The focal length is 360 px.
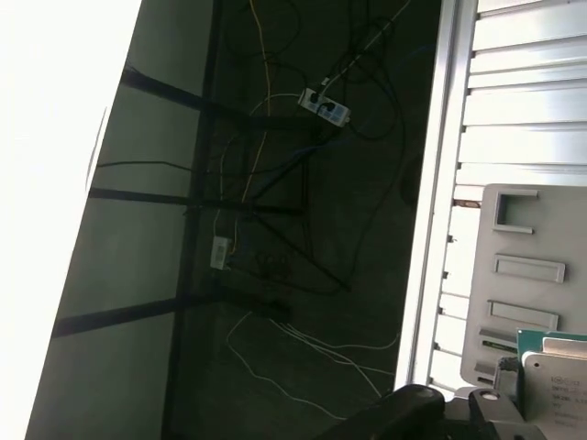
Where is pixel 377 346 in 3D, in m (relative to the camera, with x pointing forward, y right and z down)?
(0.997, 0.236, 0.330)

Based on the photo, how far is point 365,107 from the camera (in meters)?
1.03

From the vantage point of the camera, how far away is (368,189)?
102.0cm

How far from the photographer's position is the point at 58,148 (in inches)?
8.17

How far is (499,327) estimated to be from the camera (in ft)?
0.91

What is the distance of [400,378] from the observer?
1.010ft

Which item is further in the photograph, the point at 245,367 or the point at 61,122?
the point at 245,367

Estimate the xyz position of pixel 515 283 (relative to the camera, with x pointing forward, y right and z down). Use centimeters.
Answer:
(27.4, 17.0, 4.3)

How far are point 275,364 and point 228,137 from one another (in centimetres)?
79.8

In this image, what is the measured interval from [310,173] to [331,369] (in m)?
0.60

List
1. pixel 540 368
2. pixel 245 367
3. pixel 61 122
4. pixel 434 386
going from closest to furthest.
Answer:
1. pixel 540 368
2. pixel 61 122
3. pixel 434 386
4. pixel 245 367

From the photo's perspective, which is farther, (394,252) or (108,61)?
(394,252)

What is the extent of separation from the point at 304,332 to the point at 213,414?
541mm

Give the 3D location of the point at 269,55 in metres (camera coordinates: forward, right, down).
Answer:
(1.220, -0.076, -0.579)

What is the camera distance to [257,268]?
1.21m

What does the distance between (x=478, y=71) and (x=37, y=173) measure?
1.080ft

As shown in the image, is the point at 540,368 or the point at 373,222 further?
the point at 373,222

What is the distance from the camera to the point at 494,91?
295 millimetres

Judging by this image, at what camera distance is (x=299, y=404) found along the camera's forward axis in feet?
3.81

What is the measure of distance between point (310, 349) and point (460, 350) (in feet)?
2.95

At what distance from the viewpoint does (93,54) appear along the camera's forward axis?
21.2cm

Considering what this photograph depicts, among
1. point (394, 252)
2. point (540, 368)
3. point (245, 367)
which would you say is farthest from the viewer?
point (245, 367)

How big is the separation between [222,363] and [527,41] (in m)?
1.28
